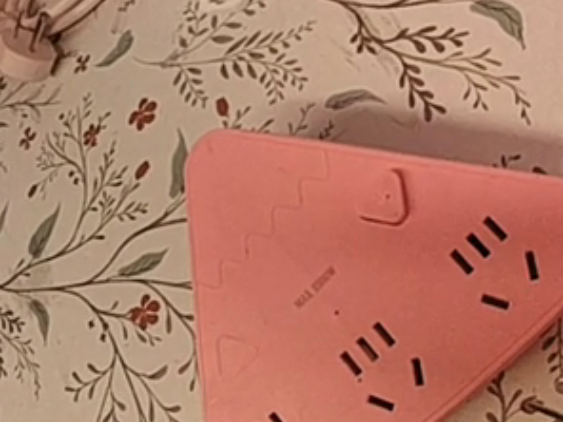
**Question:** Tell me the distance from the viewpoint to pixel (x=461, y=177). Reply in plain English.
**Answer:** Pixel (x=461, y=177) lies at roughly 0.173 meters from the camera.

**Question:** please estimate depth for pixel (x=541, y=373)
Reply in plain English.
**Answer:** From the lens, pixel (x=541, y=373) is about 0.182 meters away.

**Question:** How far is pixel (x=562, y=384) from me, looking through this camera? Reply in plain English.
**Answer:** Pixel (x=562, y=384) sits 0.160 meters from the camera.

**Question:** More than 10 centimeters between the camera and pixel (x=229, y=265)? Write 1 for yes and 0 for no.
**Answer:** 1

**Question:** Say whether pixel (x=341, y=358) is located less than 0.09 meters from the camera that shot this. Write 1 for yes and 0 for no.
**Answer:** 0

